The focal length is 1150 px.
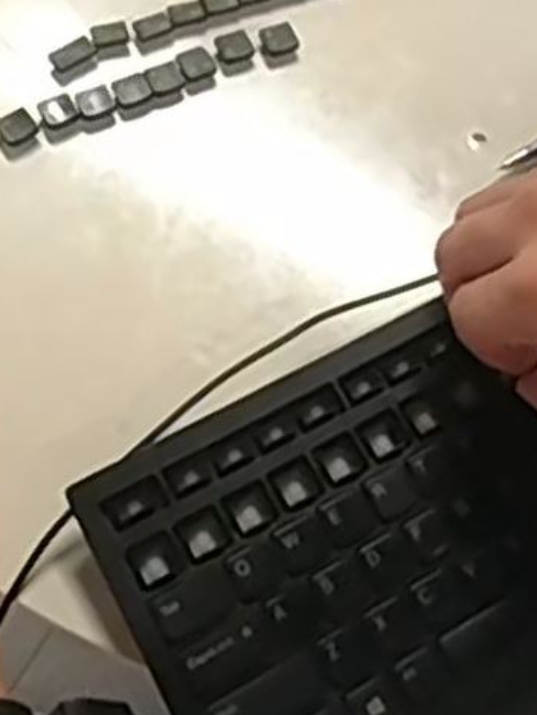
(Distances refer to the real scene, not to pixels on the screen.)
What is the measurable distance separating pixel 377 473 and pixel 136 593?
0.312ft

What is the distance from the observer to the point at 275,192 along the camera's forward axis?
49.5 centimetres

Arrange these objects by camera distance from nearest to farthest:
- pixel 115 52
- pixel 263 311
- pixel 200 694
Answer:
pixel 200 694
pixel 263 311
pixel 115 52

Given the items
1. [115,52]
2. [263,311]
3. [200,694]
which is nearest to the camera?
[200,694]

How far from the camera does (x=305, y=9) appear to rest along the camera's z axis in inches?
20.77

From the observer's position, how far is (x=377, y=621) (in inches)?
16.09

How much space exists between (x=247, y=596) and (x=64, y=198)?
18.5cm

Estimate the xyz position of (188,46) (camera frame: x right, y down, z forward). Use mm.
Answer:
(-37, -144, 520)

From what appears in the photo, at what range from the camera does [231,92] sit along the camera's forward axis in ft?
1.676

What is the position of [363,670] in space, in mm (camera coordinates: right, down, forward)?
(32, 104, 402)

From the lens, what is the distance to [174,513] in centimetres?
41.5

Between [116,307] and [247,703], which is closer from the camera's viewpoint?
[247,703]

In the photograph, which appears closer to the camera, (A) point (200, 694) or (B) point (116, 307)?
(A) point (200, 694)

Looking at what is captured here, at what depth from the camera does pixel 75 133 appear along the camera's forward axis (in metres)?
0.495

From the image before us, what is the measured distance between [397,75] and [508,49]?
57mm

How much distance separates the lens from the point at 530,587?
1.377ft

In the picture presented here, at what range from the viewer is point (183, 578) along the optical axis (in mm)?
409

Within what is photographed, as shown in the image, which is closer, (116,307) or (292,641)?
(292,641)

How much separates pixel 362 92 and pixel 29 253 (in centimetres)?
16.9

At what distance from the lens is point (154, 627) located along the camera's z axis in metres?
0.403

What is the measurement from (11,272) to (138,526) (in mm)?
126

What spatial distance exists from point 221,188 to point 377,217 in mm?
69

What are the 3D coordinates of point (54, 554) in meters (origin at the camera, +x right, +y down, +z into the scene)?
(-0.078, 0.071, 0.427)
